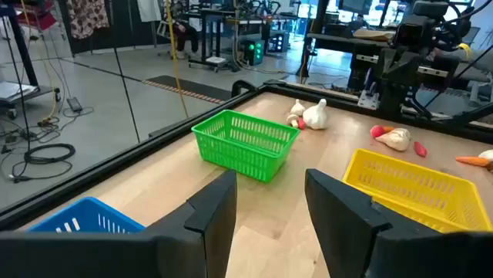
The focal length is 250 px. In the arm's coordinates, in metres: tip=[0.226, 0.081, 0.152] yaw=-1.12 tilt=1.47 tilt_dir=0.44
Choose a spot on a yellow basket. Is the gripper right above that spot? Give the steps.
Yellow basket: pixel (435, 198)
Where the gripper would land: below the image
Offset right in the image ≈ 0.267 m
Offset up in the image ≈ 0.189 m
Image right, in the arm's axes = (cos(yaw), sin(yaw)) = (cos(-1.12), sin(-1.12)) = (0.436, -0.900)
Image up, in the arm's axes = (-sin(yaw), cos(yaw)) = (0.900, 0.436)
Move = offset right * image right + offset up * image up = 0.267 * (0.436, -0.900) + 0.189 * (0.900, 0.436) = (0.287, -0.158) m
Target = tip + move = (0.226, 0.081) + (0.287, -0.158) = (0.513, -0.077) m
Distance to move = sqrt(0.287^2 + (-0.158)^2) = 0.328 m
Lined up (within 0.02 m)? 0.328 >= 0.02, so no
